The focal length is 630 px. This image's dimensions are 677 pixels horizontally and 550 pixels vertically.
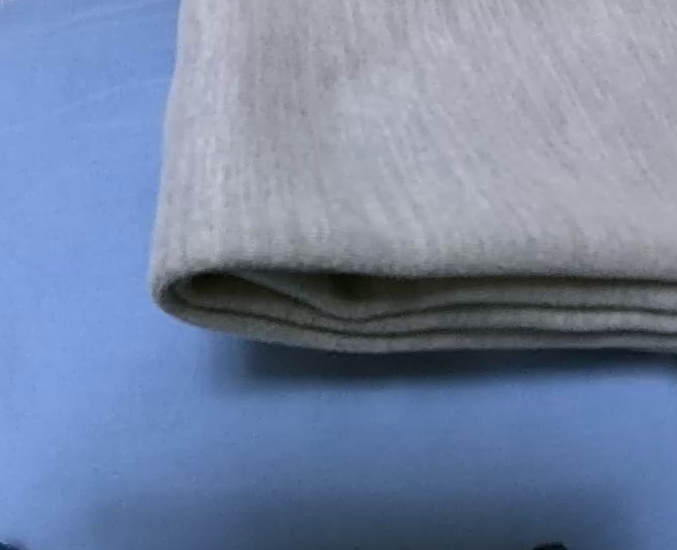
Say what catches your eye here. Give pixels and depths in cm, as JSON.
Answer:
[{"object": "pants", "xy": [452, 98], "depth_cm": 11.7}]

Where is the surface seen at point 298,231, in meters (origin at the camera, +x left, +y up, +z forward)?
(0.006, 0.006, 0.091)

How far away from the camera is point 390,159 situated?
104 mm

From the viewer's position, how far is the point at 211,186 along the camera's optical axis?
9.4 centimetres

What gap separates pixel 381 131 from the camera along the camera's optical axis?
0.11 metres

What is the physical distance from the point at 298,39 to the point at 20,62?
106 mm

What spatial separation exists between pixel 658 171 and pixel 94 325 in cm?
12.0

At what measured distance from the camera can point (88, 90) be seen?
6.55 inches

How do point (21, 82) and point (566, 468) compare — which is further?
point (21, 82)

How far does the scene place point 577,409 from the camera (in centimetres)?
12.8

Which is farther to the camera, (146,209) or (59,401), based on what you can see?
(146,209)

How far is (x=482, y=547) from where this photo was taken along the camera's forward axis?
0.11 metres

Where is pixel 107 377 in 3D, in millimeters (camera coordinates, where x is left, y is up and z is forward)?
(46, -20, 118)

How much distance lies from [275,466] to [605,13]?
0.14m

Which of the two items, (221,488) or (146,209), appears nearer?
(221,488)

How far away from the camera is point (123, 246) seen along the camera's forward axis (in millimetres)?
136

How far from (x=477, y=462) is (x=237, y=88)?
0.273 ft

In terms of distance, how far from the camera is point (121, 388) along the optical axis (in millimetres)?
117
